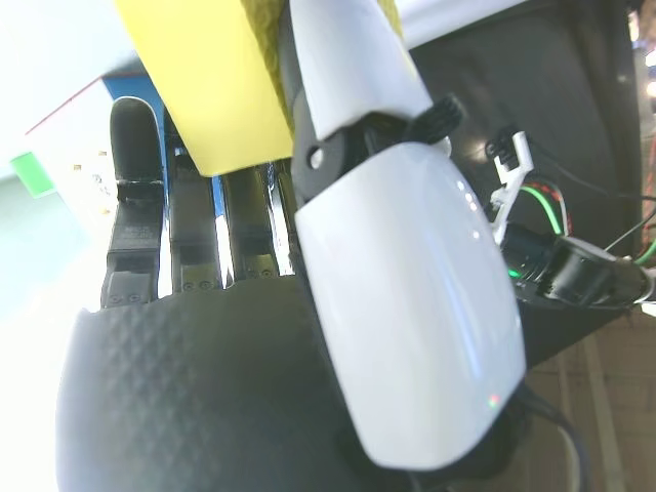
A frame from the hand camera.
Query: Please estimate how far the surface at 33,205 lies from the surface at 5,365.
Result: Roughly 17.1 centimeters.
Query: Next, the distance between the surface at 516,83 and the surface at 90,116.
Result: Roughly 72.2 centimeters.
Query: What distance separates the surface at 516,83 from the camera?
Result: Roughly 62.1 centimeters.
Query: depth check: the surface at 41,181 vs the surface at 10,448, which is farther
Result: The surface at 10,448.
